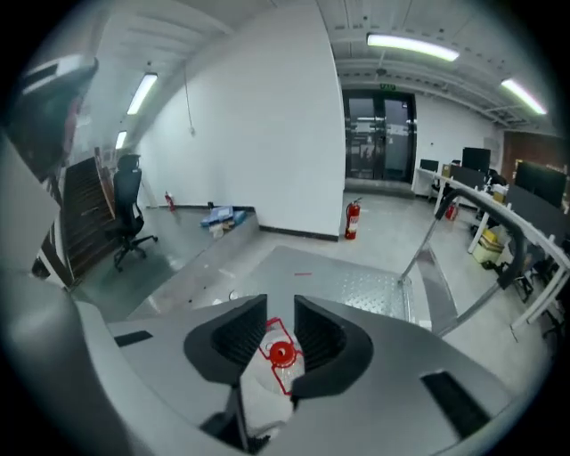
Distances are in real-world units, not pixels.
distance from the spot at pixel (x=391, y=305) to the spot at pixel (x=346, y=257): 0.66 m
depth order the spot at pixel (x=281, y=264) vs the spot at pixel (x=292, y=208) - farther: the spot at pixel (x=292, y=208)
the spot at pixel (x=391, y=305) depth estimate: 0.58 m
